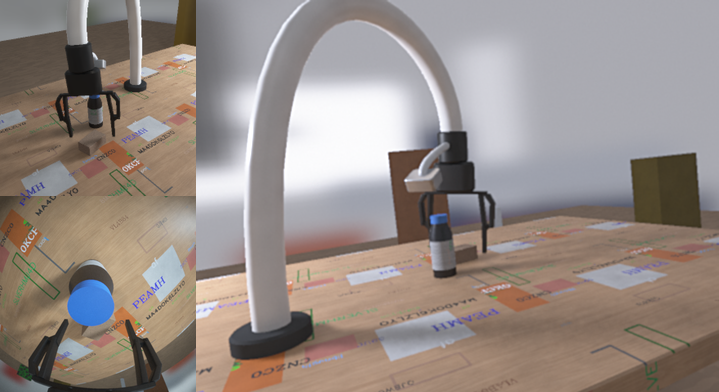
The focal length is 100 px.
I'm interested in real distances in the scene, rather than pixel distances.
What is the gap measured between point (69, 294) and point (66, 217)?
0.136 meters

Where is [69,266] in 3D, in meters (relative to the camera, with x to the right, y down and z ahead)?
(-0.047, -0.045, 0.155)

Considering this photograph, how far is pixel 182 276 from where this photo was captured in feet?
0.562

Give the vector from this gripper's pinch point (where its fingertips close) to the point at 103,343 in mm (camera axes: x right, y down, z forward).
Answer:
(17, 79, 64)

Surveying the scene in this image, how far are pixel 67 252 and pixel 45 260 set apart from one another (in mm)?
41

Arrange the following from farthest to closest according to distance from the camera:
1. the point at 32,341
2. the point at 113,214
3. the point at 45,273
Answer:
1. the point at 32,341
2. the point at 45,273
3. the point at 113,214

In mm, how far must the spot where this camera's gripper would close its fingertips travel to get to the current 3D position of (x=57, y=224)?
182

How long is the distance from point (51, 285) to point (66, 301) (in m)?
0.041

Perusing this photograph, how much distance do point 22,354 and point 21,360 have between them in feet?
0.347

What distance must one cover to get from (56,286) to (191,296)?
1.157 ft

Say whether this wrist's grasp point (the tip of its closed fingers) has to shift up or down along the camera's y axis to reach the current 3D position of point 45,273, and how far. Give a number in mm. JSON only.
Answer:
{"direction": "up", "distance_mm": 88}

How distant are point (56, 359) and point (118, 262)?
1.171 feet

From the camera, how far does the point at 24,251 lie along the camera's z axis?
134mm

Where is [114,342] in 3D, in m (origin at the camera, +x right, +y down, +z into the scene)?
(0.043, 0.129, 0.241)

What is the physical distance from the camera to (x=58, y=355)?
0.860 feet

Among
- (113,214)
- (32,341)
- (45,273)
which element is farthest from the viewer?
(32,341)

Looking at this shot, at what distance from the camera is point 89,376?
36.0cm

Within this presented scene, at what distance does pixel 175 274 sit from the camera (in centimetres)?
16.9

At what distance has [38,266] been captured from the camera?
0.490 ft

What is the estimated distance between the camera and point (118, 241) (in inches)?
5.57

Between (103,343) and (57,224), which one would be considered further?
(103,343)

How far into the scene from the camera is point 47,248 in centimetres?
13.8

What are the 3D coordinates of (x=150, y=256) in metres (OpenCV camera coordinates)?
(0.094, -0.067, 0.153)

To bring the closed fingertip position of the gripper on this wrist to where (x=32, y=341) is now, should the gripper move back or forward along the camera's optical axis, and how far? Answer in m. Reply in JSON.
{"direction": "forward", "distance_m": 0.057}

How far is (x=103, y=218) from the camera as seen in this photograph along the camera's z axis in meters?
0.124

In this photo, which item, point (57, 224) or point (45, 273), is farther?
point (45, 273)
